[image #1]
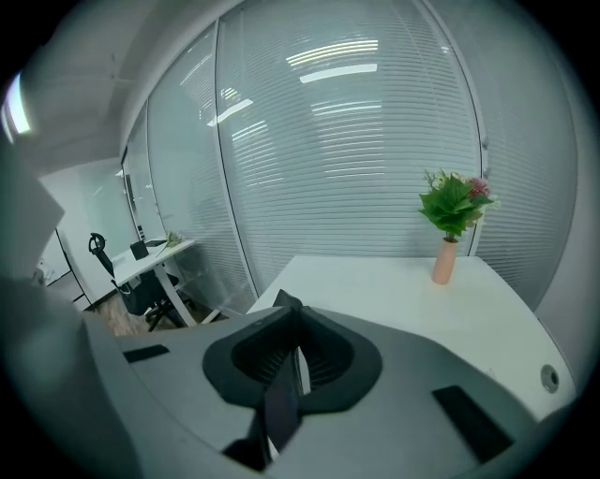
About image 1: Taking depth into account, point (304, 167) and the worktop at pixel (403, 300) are 55cm apart.
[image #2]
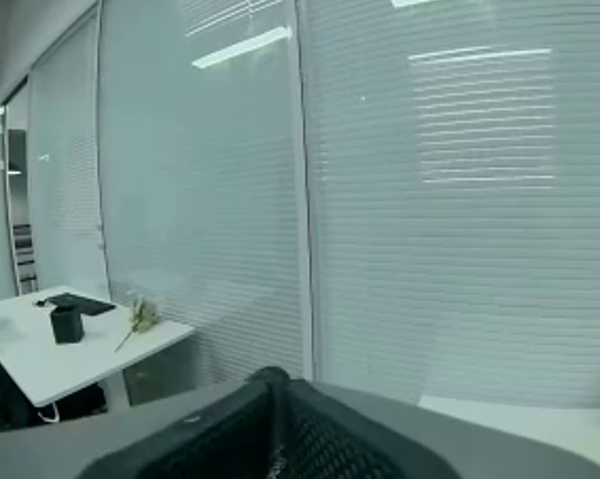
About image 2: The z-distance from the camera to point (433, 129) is 74cm.
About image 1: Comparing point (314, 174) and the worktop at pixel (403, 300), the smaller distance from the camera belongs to the worktop at pixel (403, 300).
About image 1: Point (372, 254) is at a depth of 53cm.
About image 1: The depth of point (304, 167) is 52cm.
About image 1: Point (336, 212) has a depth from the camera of 54cm.
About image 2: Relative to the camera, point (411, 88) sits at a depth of 75cm.
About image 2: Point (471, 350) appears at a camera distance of 75cm.
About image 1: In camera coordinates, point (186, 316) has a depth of 94cm.
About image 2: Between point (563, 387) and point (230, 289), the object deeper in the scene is point (230, 289).
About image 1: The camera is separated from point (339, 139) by 44cm.
